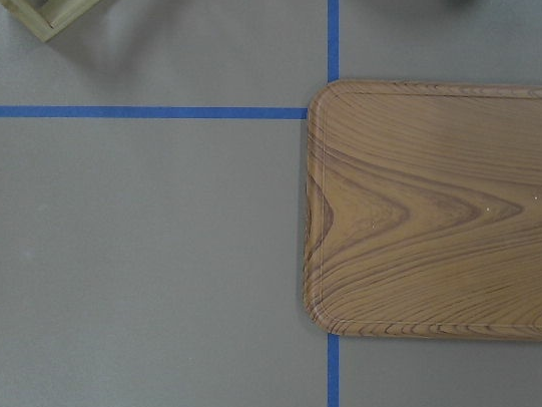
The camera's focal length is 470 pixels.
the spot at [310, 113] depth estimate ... 0.40 metres
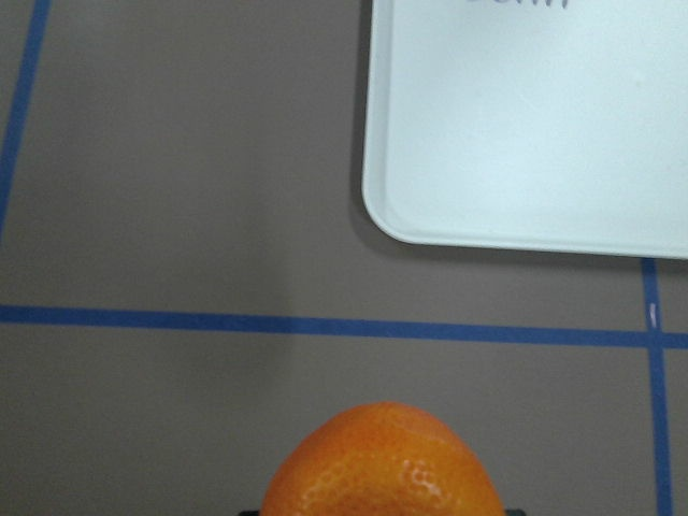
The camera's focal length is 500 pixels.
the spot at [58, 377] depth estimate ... 0.28 metres
